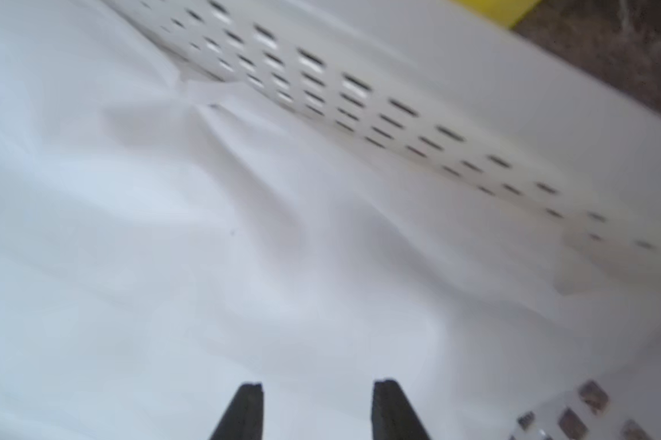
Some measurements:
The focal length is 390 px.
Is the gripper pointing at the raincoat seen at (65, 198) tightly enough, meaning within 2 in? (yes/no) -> No.
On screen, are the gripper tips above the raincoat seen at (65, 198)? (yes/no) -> No.
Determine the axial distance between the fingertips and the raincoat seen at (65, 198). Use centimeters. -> Around 7.0 cm to go.
